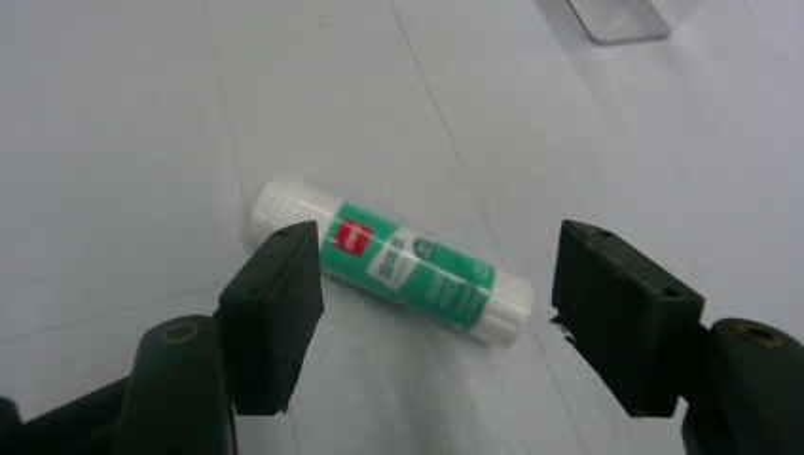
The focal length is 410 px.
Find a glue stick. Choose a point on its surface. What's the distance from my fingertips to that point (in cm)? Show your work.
Where the fingertips would meet: at (433, 250), depth: about 11.2 cm
Glue stick: at (397, 264), depth: about 13.4 cm
Ahead = object depth - fingertip depth = 13.4 - 11.2 = 2.2 cm
Right of the fingertips: about -1.0 cm
Down from the fingertips: about 0.6 cm
Straight-line distance = sqrt(ahead^2 + right^2 + down^2) = sqrt(2.2^2 + (-1.0)^2 + 0.6^2) = 2.5 cm
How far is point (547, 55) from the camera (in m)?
0.22
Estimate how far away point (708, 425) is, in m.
0.06
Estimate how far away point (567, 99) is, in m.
0.21
